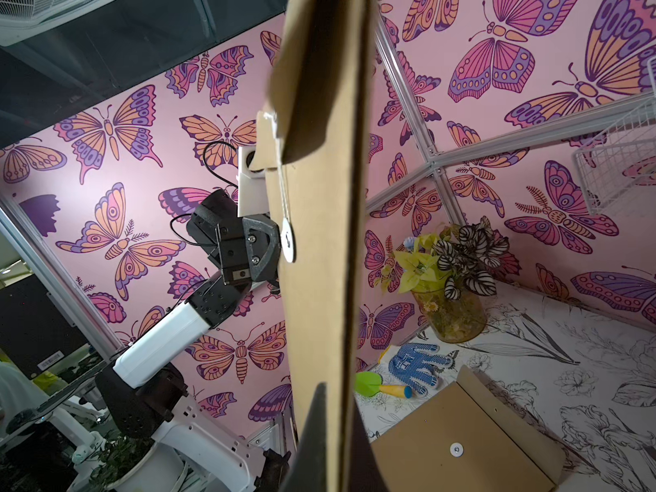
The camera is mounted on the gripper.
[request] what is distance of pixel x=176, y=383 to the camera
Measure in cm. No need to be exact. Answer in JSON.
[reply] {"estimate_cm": 50}
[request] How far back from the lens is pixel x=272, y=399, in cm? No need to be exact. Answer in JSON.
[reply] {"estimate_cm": 86}
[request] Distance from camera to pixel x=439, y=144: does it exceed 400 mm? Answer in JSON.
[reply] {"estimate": true}
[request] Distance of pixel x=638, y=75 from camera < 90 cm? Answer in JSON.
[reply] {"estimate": true}
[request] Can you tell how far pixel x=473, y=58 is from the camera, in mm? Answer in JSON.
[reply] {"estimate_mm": 579}
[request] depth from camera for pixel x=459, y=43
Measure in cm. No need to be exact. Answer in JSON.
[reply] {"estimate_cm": 59}
